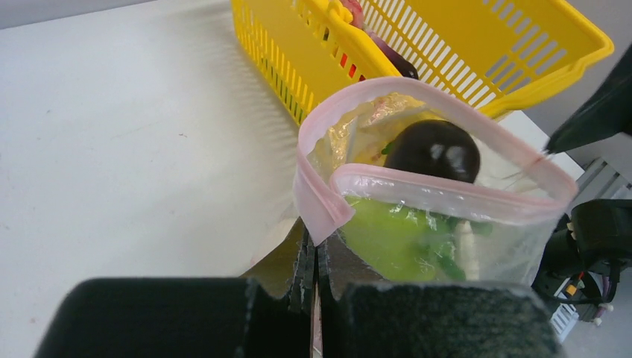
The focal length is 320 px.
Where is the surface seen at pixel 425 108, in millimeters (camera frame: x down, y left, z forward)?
(-44, -60, 181)

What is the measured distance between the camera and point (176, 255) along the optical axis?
1.293ft

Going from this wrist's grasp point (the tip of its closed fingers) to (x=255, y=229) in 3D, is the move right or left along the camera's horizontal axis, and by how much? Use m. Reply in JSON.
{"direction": "left", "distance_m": 0.087}

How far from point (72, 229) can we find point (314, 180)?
40.6 centimetres

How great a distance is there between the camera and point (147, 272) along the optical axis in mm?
379

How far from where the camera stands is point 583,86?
60.1 cm

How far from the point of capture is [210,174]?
0.45 meters

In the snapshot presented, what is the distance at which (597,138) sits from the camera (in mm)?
209

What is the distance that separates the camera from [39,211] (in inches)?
15.20

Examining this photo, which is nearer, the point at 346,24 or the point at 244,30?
the point at 346,24

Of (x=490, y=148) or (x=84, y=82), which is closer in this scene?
(x=490, y=148)

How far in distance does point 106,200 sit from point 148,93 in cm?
18.3

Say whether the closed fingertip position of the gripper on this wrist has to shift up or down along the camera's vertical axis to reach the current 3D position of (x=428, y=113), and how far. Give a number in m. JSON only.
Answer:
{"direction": "up", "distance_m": 0.059}

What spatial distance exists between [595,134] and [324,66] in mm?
245

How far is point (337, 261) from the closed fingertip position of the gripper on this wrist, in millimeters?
63

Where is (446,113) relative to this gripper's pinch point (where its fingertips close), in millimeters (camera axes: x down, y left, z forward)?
(-60, -75, 33)

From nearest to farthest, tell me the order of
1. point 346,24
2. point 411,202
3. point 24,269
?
point 411,202, point 346,24, point 24,269

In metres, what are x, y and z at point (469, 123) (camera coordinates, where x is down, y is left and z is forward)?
(-0.036, -0.087, 0.183)

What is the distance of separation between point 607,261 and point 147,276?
582mm

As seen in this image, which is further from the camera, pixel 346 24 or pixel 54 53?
pixel 54 53

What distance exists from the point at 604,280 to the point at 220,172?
60.8 cm

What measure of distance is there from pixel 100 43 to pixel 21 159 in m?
0.23

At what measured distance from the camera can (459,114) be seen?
7.15 inches

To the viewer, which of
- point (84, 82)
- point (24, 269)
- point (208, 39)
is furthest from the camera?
point (208, 39)

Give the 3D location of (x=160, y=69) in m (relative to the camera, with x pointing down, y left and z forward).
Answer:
(-0.190, 0.265, 0.514)

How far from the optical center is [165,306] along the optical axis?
0.093ft

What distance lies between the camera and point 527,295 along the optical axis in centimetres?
2.9
